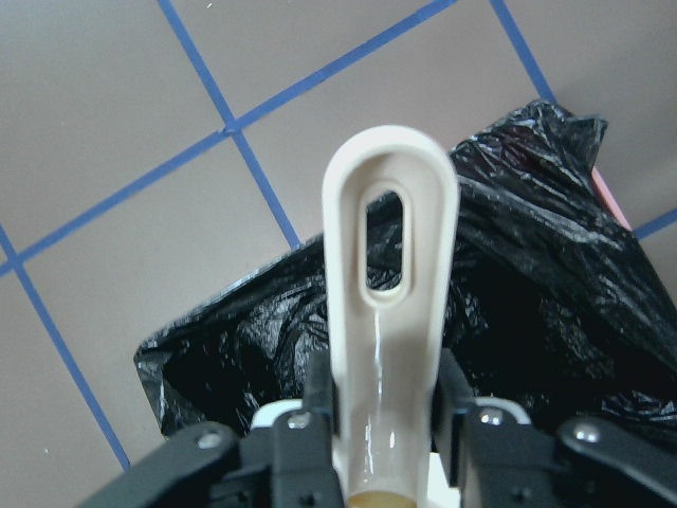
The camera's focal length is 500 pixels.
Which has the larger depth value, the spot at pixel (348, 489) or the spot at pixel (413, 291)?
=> The spot at pixel (348, 489).
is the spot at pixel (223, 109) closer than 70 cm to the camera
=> Yes.
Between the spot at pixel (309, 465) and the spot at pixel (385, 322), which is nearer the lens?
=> The spot at pixel (309, 465).
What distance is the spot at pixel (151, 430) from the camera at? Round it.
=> Approx. 45 cm.
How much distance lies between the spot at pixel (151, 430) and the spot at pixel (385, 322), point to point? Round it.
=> Approx. 39 cm.
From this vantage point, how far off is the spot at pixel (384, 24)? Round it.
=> Approx. 41 cm.
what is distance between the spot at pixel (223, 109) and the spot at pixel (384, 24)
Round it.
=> Approx. 15 cm.
